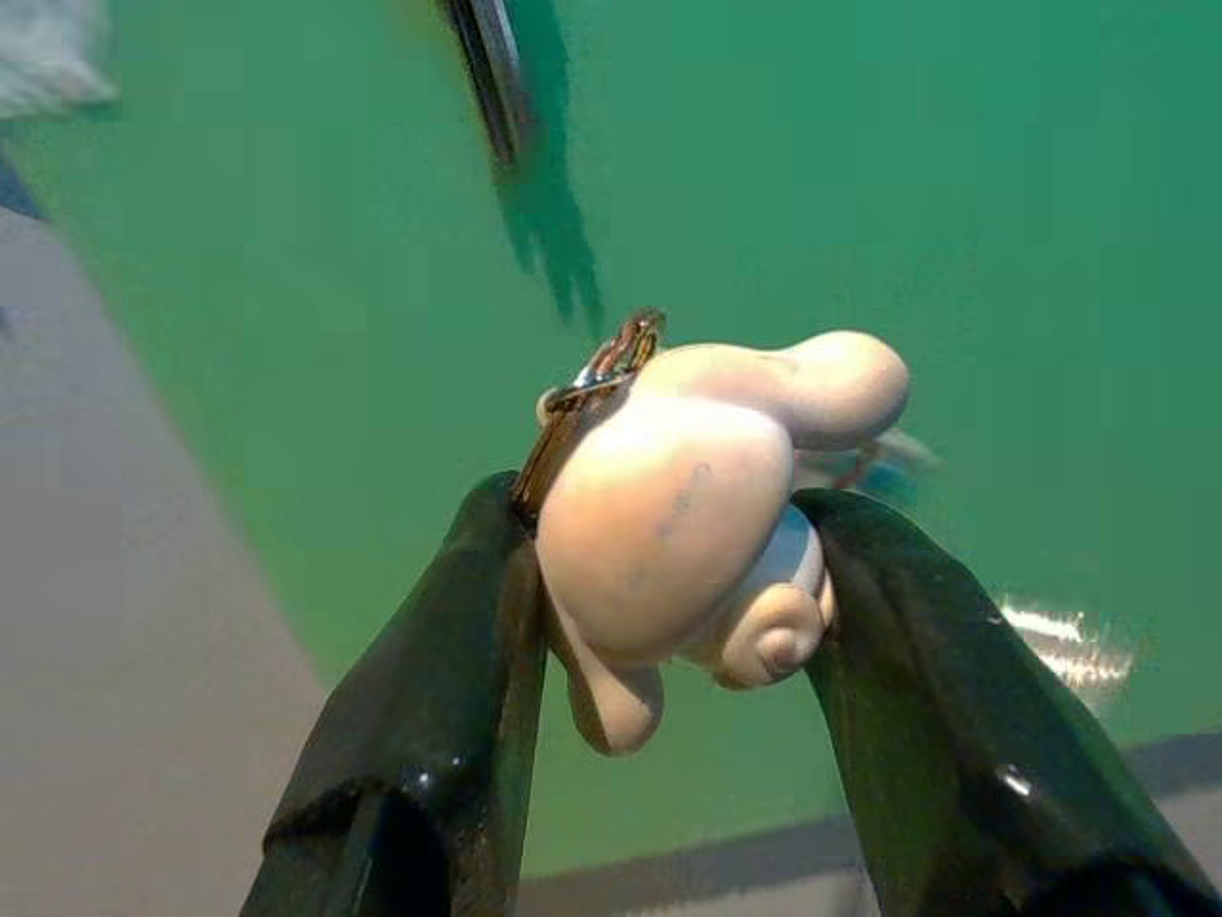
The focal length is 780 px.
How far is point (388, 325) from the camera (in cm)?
16.3
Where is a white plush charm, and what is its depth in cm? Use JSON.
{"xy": [676, 549], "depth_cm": 7.5}
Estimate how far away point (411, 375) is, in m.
0.169
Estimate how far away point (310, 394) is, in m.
0.169
